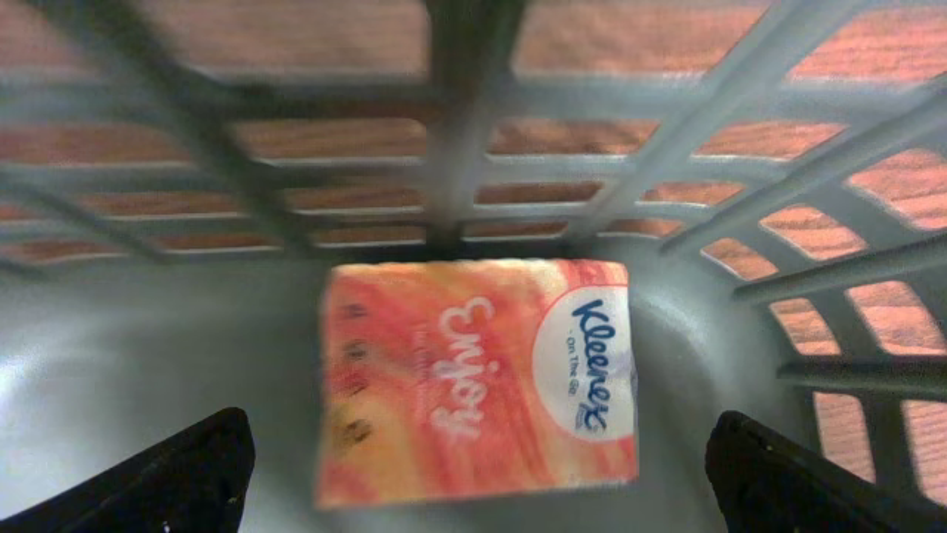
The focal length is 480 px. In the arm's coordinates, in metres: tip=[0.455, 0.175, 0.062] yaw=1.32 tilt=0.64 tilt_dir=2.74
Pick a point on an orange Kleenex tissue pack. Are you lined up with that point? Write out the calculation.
Orange Kleenex tissue pack: at (477, 376)
Going straight down, the gripper lands at: (465, 426)
Error right in the image ≈ 0.003 m
Error up in the image ≈ 0.011 m
Image right, in the arm's axes = (cos(yaw), sin(yaw)) = (cos(1.32), sin(1.32)) = (0.248, 0.969)
Image up, in the arm's axes = (-sin(yaw), cos(yaw)) = (-0.969, 0.248)
Move = error right × image right + error up × image up = 0.003 × (0.248, 0.969) + 0.011 × (-0.969, 0.248) = (-0.010, 0.006) m
Goal = tip + move = (0.455, 0.175) + (-0.010, 0.006) = (0.445, 0.181) m
Distance to move = √((-0.010)² + 0.006²) = 0.012 m
Lined up (within 0.02 m)? 0.012 < 0.02, so yes
